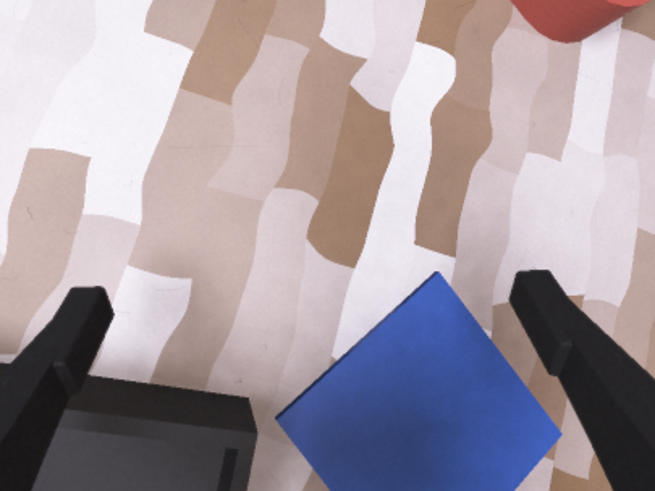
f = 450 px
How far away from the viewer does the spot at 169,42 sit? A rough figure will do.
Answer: The picture puts the spot at 169,42 at a depth of 15 cm.
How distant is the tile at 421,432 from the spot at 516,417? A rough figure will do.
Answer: Going straight from the spot at 516,417 to the tile at 421,432 covers 4 cm.
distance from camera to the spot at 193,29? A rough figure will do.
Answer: The distance between the lens and the spot at 193,29 is 15 cm.
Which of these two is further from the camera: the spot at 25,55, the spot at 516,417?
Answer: When the spot at 25,55 and the spot at 516,417 are compared by camera distance, the farther is the spot at 516,417.
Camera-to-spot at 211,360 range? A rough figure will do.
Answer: The spot at 211,360 has a depth from the camera of 15 cm.
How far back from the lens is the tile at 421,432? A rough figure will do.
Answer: The distance from the camera to the tile at 421,432 is 16 cm.
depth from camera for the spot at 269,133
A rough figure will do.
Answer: The estimated depth of the spot at 269,133 from the camera is 16 cm.
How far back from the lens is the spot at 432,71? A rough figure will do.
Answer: The spot at 432,71 lies at roughly 17 cm from the camera.
